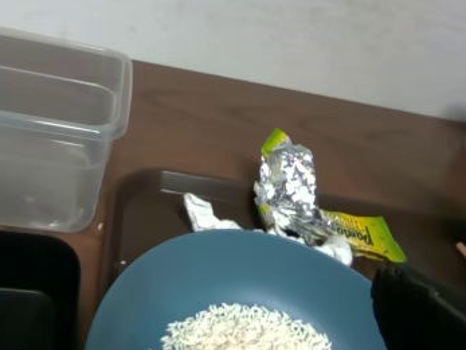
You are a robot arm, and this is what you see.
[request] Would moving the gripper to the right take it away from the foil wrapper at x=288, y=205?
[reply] no
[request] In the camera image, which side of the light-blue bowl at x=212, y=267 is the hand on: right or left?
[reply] left
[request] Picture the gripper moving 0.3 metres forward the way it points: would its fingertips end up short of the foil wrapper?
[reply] no
